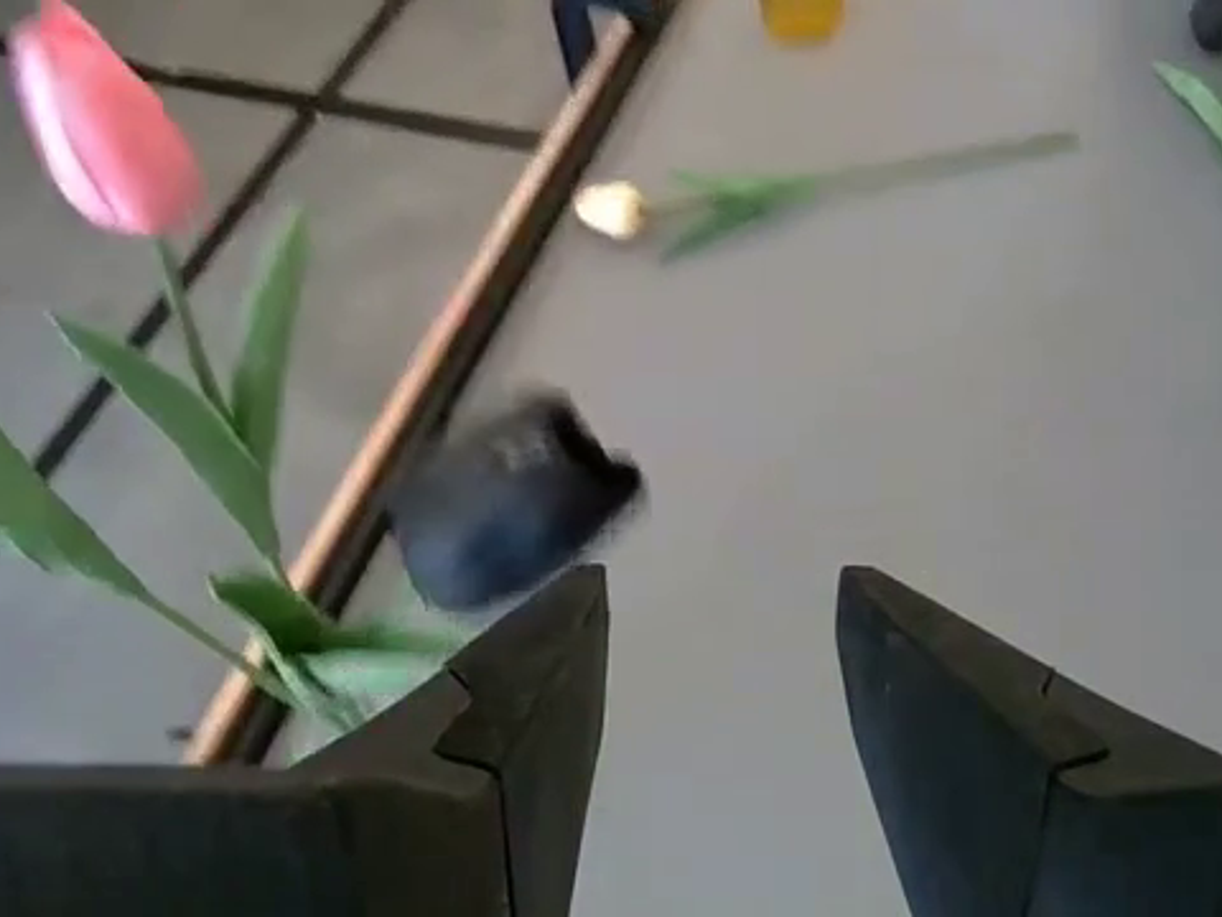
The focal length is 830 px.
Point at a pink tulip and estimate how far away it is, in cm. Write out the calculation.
Location: (110, 141)
Edge pixels: (42, 157), (149, 89)
Size in pixels = √((149 − 42)² + (157 − 89)²) = 127 px
True size ≈ 2.8 cm
Distance from the camera = focal length × true size / size in pixels = 830 × 2.8 / 127 = 18.3 cm
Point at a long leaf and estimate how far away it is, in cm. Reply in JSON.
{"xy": [197, 429], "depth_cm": 23.2}
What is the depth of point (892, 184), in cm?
53.5
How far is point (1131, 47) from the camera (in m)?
0.552
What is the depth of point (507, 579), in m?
0.148
